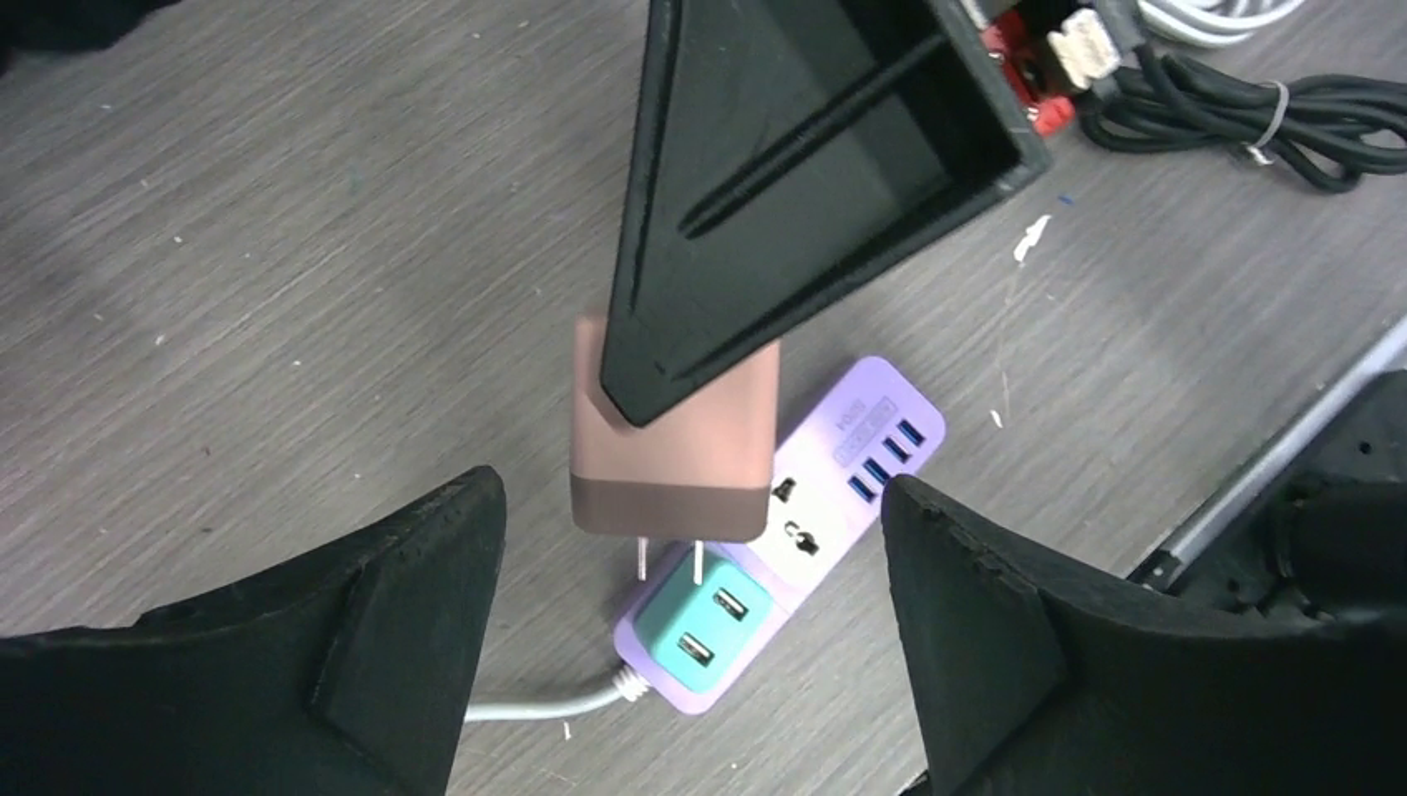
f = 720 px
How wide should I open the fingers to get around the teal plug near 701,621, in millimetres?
The breadth of the teal plug near 701,621 is about 39 millimetres.
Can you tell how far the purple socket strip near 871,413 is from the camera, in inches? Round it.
The distance between the lens and the purple socket strip near 871,413 is 11 inches.
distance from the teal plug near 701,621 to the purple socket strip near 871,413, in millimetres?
The distance from the teal plug near 701,621 to the purple socket strip near 871,413 is 114 millimetres.
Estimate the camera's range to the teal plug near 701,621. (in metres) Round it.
The teal plug near 701,621 appears at a camera distance of 0.23 metres.
